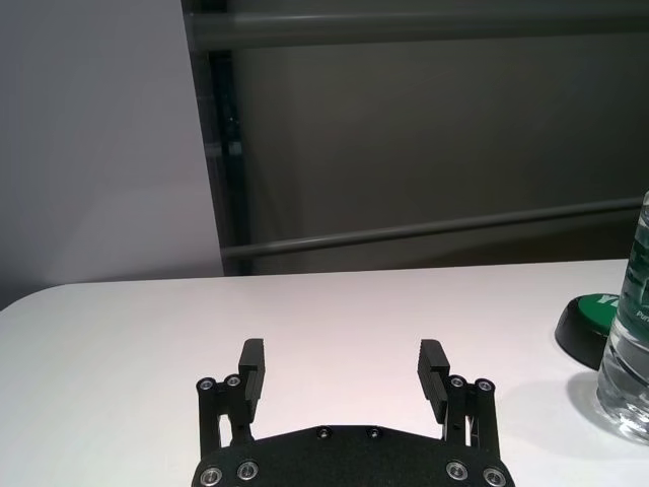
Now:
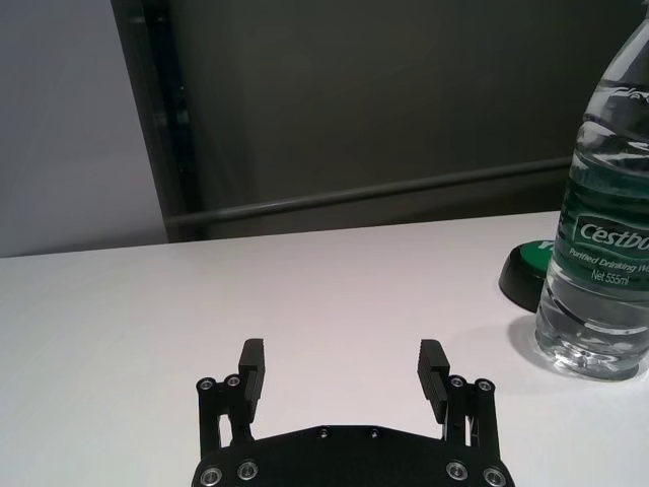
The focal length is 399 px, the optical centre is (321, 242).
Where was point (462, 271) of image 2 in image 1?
[515, 319]
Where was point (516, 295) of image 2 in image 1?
[575, 350]
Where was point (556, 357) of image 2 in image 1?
[621, 420]
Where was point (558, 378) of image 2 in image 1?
[625, 444]
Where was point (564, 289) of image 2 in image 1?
[628, 349]
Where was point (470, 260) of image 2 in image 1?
[522, 308]
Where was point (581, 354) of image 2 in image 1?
[648, 419]
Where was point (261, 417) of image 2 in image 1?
hidden
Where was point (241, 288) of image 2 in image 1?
[294, 325]
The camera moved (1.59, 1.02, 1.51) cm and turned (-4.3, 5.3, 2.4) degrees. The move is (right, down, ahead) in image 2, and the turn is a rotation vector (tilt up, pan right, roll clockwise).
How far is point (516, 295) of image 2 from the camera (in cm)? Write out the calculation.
In image 1: (575, 350)
Lens distortion: small
With the camera's turn undone = (575, 350) rotated by (4.3, -5.3, -2.4) degrees = (526, 305)
Parallax in x = 526 − 516 = 10 px
Pixels from centre = 526 − 321 = 205 px
Depth = (focal length × move right − pixels from centre × move ahead) / parallax = (399 × 1.59 − 205 × 1.51) / 10 = (634.41 − 309.55) / 10 = 324.86 / 10 = 32.5 cm
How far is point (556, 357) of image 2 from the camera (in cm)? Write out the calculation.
In image 1: (621, 420)
Lens distortion: small
With the camera's turn undone = (621, 420) rotated by (4.3, -5.3, -2.4) degrees = (566, 365)
Parallax in x = 566 − 556 = 10 px
Pixels from centre = 566 − 321 = 245 px
Depth = (focal length × move right − pixels from centre × move ahead) / parallax = (399 × 1.59 − 245 × 1.51) / 10 = (634.41 − 369.95) / 10 = 264.46 / 10 = 26.4 cm
